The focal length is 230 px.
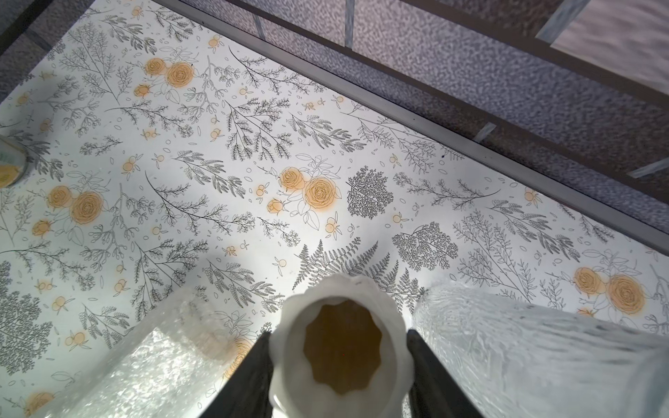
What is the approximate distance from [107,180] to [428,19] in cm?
41.6

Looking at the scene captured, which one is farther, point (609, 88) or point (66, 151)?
point (66, 151)

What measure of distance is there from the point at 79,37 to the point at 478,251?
624mm

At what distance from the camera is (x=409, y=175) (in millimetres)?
296

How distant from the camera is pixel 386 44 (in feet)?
0.90

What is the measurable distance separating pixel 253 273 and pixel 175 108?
0.24 metres

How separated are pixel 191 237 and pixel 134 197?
0.09 m

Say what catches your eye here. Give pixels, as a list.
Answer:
- vase (341,347)

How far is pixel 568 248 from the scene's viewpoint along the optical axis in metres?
0.27

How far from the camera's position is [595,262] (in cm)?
27.1

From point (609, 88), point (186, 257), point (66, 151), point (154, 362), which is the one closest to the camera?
point (154, 362)

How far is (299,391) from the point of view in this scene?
0.08 m

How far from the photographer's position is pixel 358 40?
0.945ft

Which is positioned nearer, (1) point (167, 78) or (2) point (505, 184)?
(2) point (505, 184)

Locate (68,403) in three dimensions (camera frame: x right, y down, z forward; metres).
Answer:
(-0.209, 0.139, 0.181)

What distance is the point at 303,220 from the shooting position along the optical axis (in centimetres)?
28.6

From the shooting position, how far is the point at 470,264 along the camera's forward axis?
272 millimetres

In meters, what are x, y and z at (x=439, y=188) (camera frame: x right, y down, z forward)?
(0.127, -0.025, 0.292)
